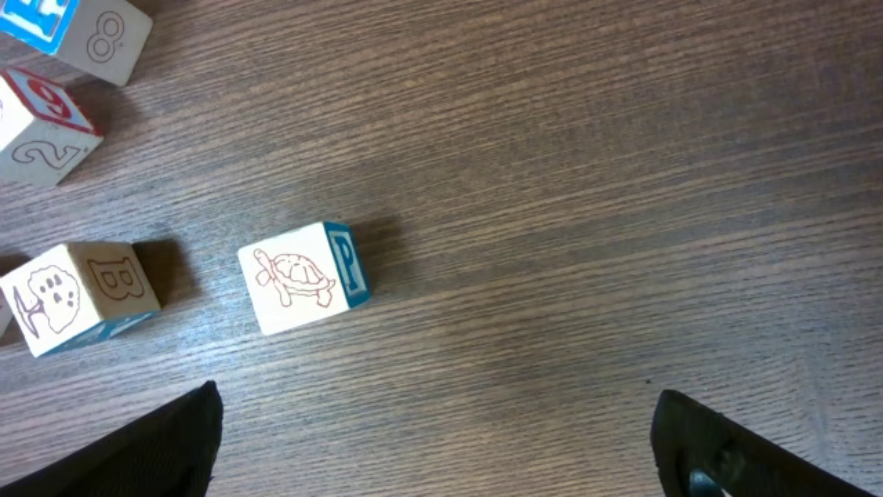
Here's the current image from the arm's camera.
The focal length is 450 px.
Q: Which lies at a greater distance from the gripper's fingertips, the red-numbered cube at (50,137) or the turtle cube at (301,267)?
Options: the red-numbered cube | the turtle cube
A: the red-numbered cube
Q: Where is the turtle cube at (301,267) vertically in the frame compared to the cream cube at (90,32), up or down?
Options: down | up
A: down
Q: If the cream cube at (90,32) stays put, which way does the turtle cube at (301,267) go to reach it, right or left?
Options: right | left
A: left
